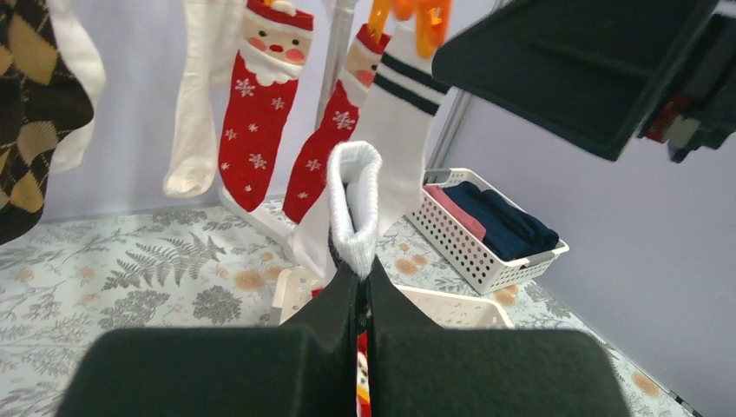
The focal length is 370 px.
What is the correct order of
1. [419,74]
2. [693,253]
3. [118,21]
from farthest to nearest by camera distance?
[693,253], [118,21], [419,74]

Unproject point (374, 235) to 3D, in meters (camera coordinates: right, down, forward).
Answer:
(0.001, 0.007, 0.120)

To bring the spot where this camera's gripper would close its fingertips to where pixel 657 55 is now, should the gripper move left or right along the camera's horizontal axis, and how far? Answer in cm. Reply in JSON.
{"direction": "right", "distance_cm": 8.5}

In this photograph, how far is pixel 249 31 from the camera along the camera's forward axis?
0.402m

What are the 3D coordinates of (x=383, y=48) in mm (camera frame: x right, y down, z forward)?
(12, -153, 346)

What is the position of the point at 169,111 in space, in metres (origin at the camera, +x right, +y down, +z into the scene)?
(-0.283, -0.142, 0.523)

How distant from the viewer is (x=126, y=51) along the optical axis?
1.492 ft

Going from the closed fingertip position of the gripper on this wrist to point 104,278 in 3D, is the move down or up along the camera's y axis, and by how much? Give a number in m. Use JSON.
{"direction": "down", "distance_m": 0.062}

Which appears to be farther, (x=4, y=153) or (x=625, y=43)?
(x=4, y=153)

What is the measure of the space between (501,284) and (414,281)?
15.9cm

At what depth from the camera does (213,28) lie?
0.394 m

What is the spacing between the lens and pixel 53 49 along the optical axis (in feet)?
0.964

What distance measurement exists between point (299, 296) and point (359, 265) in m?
0.369

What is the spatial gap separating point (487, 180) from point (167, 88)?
26.20 inches

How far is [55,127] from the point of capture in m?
0.319

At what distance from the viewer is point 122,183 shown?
54.0 centimetres

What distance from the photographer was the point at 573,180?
723mm

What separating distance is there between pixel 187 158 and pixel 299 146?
264 millimetres

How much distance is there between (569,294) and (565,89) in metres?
0.743

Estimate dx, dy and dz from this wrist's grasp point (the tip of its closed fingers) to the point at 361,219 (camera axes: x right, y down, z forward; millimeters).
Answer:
(-1, -16, -26)

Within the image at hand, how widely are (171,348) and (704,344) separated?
819 mm

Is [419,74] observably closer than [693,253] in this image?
Yes

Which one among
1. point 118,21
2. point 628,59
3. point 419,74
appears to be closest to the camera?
point 628,59

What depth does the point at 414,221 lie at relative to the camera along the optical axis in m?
0.753

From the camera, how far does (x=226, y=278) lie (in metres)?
0.510

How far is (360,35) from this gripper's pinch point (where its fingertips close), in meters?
0.275

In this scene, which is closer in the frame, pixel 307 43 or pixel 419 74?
pixel 419 74
